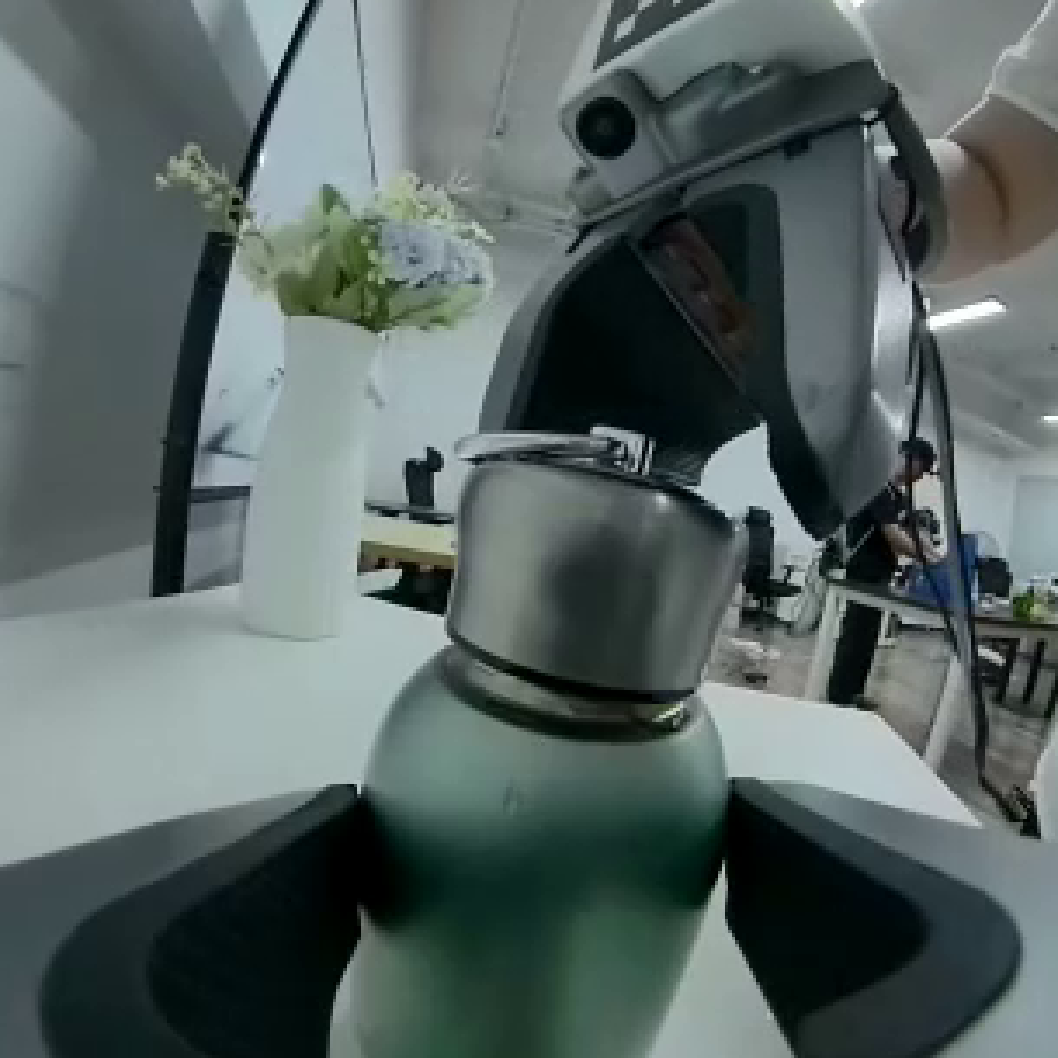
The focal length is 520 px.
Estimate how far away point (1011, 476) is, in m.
4.38
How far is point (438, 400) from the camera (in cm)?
468.3
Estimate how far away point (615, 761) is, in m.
0.09
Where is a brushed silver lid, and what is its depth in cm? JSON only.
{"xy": [577, 570], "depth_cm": 8.8}
